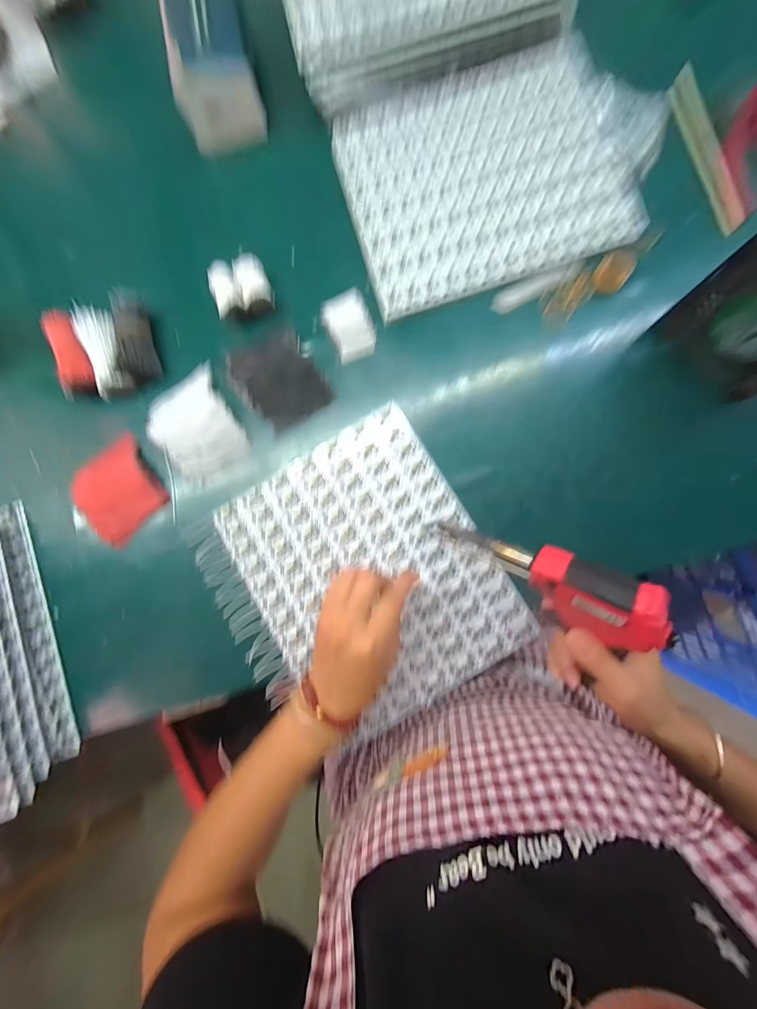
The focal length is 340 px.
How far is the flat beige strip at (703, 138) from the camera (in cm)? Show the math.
Endpoints: (677, 75), (735, 230)
Actual size ≈ 18.3 cm
Size in the image = √((735 - 677)² + (230 - 75)²) = 165 px
Distance from the camera = focal length × actual size / size in the image = 340 × 18.3 / 165 = 37.7 cm
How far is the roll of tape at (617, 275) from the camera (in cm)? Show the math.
Endpoints: (630, 250), (596, 294)
Actual size ≈ 6.1 cm
Size in the image = √((630 - 596)² + (294 - 250)²) = 56 px
Distance from the camera = focal length × actual size / size in the image = 340 × 6.1 / 56 = 37.0 cm
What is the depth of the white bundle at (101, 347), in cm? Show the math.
Endpoints: (80, 307), (108, 400)
Actual size ≈ 11.3 cm
Size in the image = √((108 - 80)² + (400 - 307)²) = 97 px
Distance from the camera = focal length × actual size / size in the image = 340 × 11.3 / 97 = 39.6 cm
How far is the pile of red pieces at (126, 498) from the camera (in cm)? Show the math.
Endpoints: (85, 522), (154, 470)
Actual size ≈ 10.2 cm
Size in the image = √((154 - 85)² + (522 - 470)²) = 86 px
Distance from the camera = focal length × actual size / size in the image = 340 × 10.2 / 86 = 40.3 cm
